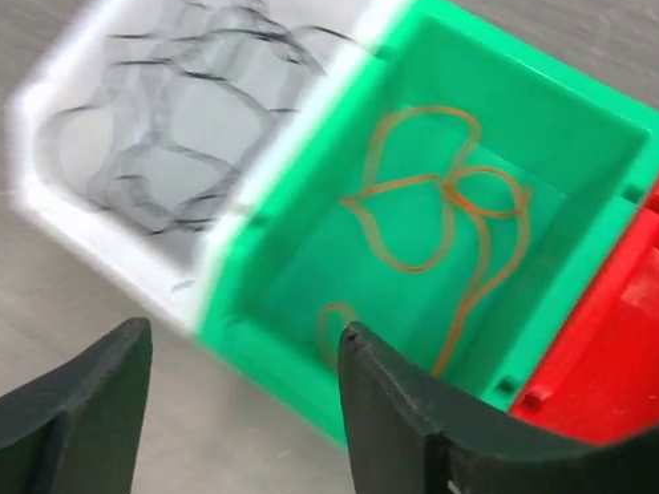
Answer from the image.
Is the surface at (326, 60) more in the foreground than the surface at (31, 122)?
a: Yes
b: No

b

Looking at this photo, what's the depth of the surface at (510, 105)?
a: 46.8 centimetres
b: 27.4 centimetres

b

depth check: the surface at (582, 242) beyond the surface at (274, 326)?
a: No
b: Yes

a

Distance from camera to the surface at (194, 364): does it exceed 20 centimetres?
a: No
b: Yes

b

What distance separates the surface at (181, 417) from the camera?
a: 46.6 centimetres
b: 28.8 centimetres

b

